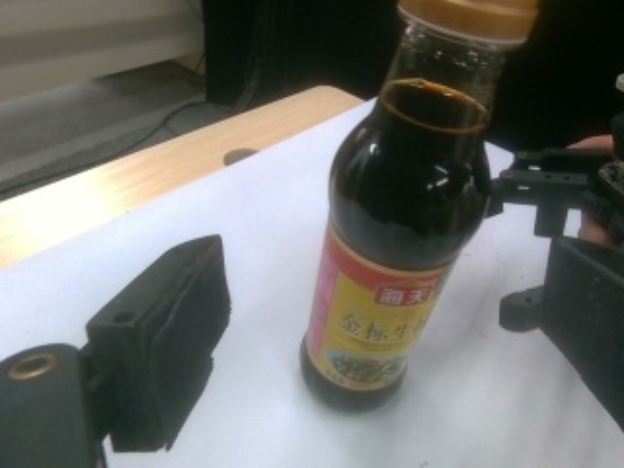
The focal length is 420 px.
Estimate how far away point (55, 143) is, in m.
1.48
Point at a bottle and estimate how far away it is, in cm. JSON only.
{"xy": [398, 225], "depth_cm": 15.6}
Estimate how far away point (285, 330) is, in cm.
29.3
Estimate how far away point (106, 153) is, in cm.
150.2
